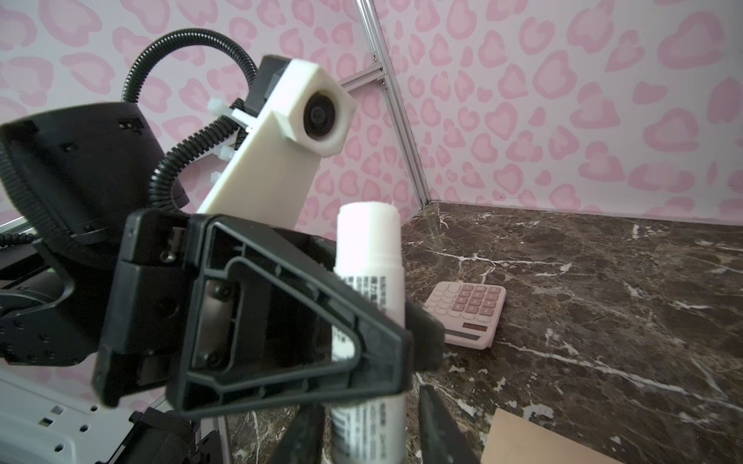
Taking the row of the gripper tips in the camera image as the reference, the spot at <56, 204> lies above it.
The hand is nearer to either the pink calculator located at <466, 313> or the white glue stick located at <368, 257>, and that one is the white glue stick.
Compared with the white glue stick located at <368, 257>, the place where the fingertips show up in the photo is lower.
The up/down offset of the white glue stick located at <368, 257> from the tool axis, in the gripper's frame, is 1.7 inches up.
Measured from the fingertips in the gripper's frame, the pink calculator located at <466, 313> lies 6.0 inches right, 7.6 inches down and 9.4 inches forward.
